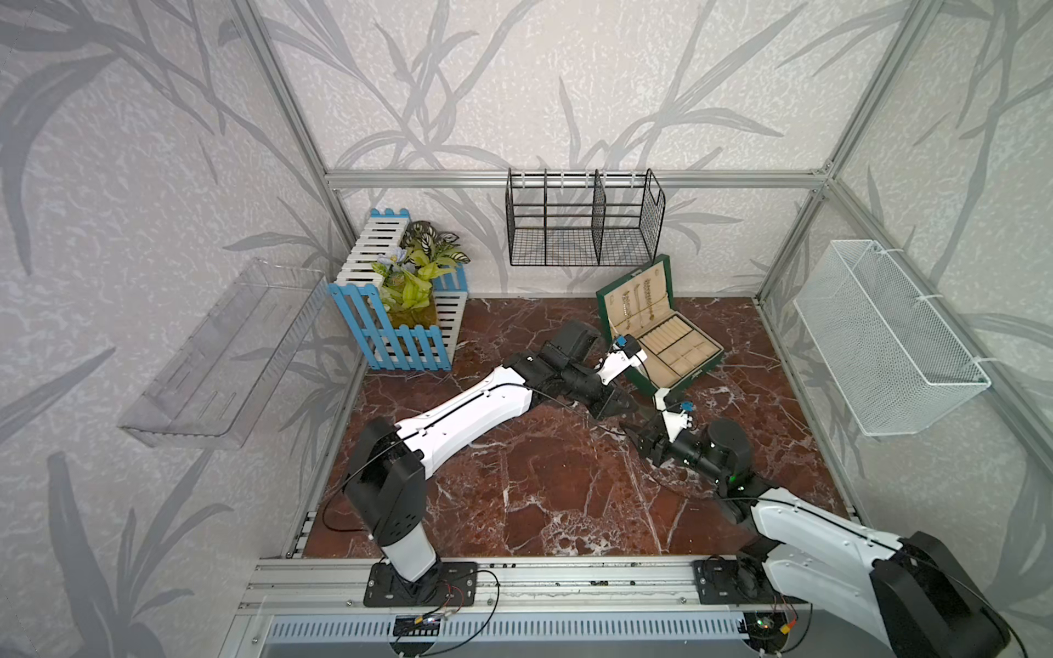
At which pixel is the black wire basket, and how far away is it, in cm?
(555, 219), 106.5 cm
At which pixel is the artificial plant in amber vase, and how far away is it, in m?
(409, 274), 0.904 m
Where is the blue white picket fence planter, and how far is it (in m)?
(357, 294), 0.867 m
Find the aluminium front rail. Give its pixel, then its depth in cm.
(303, 585), 76.3 cm
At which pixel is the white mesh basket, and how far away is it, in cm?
(896, 362), 64.6 cm
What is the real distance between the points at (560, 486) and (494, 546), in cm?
17.5
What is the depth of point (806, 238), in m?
1.073
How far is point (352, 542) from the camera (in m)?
0.799
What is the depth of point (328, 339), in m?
1.015
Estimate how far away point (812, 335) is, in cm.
86.7
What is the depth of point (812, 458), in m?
0.910
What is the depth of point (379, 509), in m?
0.445
